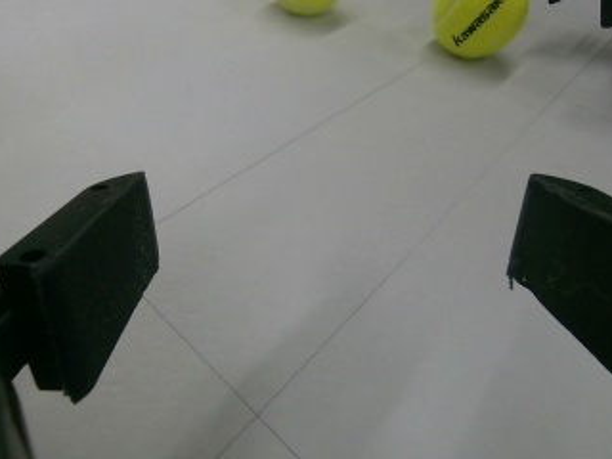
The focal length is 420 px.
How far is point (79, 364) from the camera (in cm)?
6.9
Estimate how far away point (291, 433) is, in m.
0.13
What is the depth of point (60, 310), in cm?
6.5
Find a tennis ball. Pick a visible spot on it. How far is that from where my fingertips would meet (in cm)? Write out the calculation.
Where the fingertips would meet: at (325, 211), depth ≈ 10.8 cm
Tennis ball: at (479, 23), depth ≈ 28.7 cm
Ahead = object depth - fingertip depth = 28.7 - 10.8 = 17.9 cm
Right of the fingertips ≈ 11.5 cm
Down from the fingertips ≈ -13.9 cm
Total distance = sqrt(ahead^2 + right^2 + down^2) = sqrt(17.9^2 + 11.5^2 + (-13.9)^2) = 25.4 cm
